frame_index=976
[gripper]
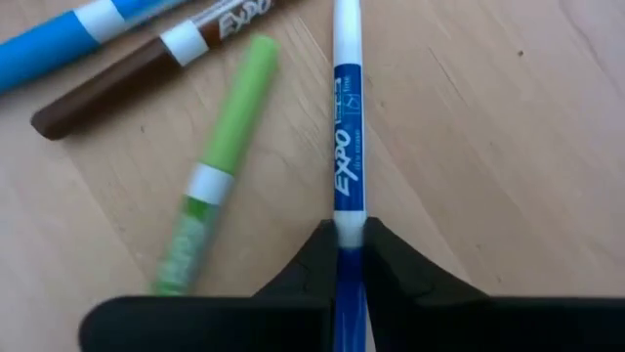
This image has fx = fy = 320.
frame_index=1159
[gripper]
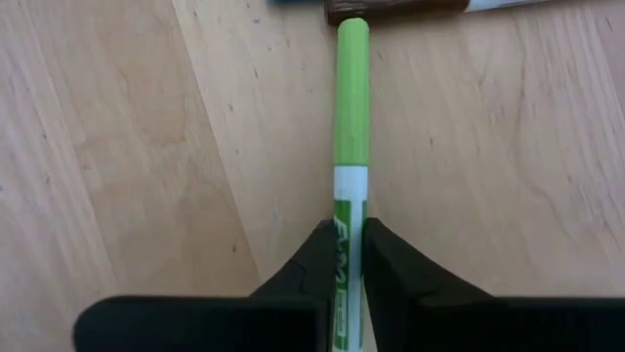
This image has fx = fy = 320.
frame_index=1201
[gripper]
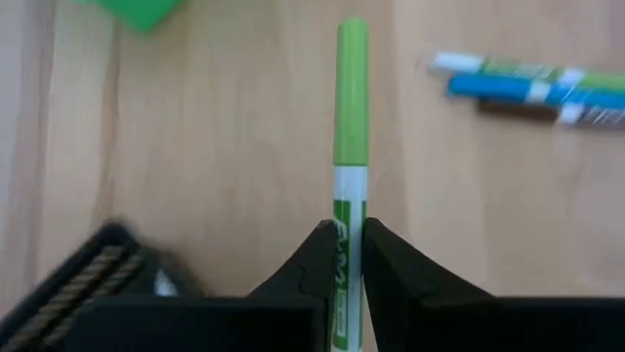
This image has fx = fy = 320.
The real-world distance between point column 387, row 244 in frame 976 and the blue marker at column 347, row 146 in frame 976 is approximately 3.0cm.
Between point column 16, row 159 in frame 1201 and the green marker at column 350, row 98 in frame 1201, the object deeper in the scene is point column 16, row 159 in frame 1201.
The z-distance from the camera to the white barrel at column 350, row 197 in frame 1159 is 9.0cm.
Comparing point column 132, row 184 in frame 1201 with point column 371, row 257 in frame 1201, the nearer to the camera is point column 371, row 257 in frame 1201.
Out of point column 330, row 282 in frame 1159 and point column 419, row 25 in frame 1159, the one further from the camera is point column 419, row 25 in frame 1159.
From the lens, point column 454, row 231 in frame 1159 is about 9.7cm away.
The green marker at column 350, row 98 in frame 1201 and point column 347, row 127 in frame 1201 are 0.9cm apart.
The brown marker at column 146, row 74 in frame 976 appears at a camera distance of 9.7cm.
